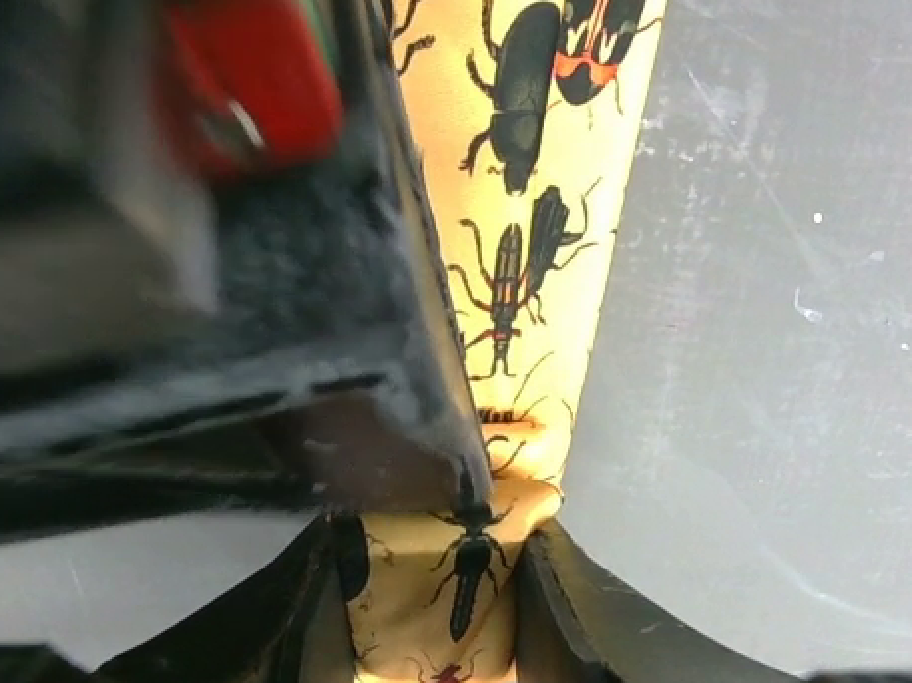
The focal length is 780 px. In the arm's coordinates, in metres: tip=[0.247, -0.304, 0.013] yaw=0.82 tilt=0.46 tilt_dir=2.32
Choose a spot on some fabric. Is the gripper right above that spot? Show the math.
Fabric: at (522, 60)
Where the gripper would land: (433, 515)
Gap right in the picture ≈ 0.013 m
Gap up in the picture ≈ 0.079 m
Picture right, in the arm's axes = (cos(yaw), sin(yaw)) = (cos(0.82), sin(0.82)) = (0.682, 0.731)
Picture up, in the arm's axes = (-sin(yaw), cos(yaw)) = (-0.731, 0.682)
Move = gap right · picture right + gap up · picture up = 0.013 · (0.682, 0.731) + 0.079 · (-0.731, 0.682) = (-0.049, 0.063) m
Target = tip + move = (0.247, -0.304) + (-0.049, 0.063) = (0.198, -0.241) m
Length of the move = √((-0.049)² + 0.063²) = 0.080 m
Lined up (within 0.02 m)? 0.080 ≥ 0.02, so no
